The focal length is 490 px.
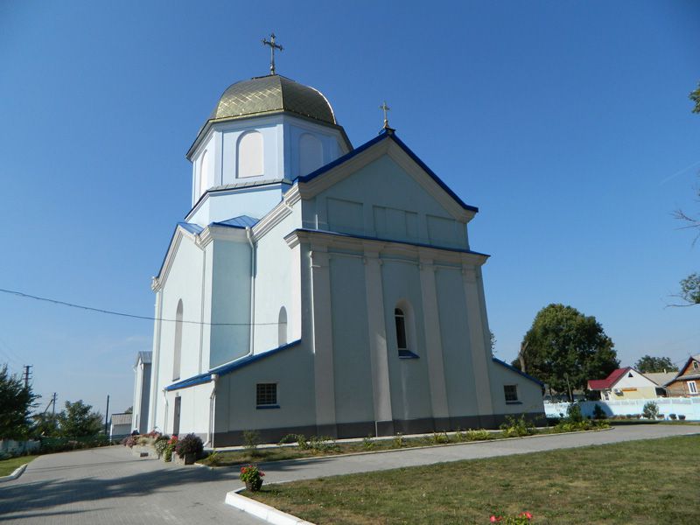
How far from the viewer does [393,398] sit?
754 inches

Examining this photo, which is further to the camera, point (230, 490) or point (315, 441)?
point (315, 441)

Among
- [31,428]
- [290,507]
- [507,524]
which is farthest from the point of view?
[31,428]

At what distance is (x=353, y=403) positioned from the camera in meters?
18.3

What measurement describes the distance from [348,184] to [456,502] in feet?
51.2

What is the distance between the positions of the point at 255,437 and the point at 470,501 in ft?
31.5

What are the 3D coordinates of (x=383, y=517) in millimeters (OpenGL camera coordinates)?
(466, -3531, -6781)

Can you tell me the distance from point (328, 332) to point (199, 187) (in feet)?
46.0

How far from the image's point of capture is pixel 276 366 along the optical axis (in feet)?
56.6

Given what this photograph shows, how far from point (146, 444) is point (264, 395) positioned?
7.39 metres

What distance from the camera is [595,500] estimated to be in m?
7.43

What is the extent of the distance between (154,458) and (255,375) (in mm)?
4819

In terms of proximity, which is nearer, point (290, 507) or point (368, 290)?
point (290, 507)

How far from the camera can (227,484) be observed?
404 inches

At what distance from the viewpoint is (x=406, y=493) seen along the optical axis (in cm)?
827

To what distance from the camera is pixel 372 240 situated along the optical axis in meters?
20.2

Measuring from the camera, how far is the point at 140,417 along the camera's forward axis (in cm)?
3238

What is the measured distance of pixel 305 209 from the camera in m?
19.9

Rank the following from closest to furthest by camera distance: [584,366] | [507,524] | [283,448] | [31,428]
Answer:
[507,524]
[283,448]
[31,428]
[584,366]

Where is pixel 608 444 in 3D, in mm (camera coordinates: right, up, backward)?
(7621, -5351, -14438)

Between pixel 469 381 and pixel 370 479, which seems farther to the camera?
pixel 469 381

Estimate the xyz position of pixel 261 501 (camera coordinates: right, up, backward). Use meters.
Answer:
(-1.42, -3.83, -7.84)

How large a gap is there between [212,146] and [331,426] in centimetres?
1646
